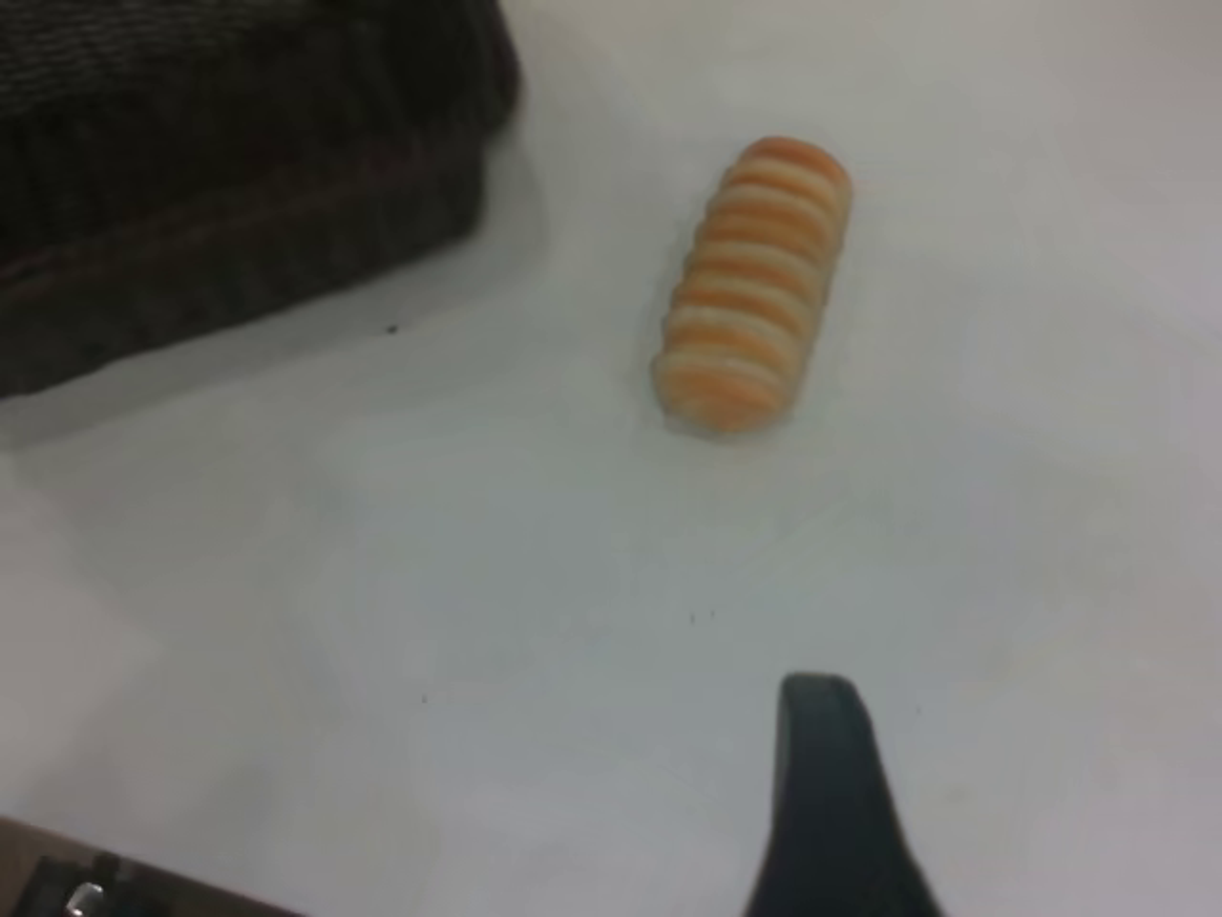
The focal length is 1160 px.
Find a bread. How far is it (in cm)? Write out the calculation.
Location: (755, 285)
Endpoints: (710, 431), (797, 140)
Size in the image = sqrt((797 - 710)^2 + (431 - 140)^2) = 304 px
True size: about 13.5 cm
Depth = focal length * true size / size in the image = 1160 * 13.5 / 304 = 51.5 cm
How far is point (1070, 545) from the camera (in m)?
0.482
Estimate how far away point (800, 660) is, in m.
0.463
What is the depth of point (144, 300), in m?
0.492
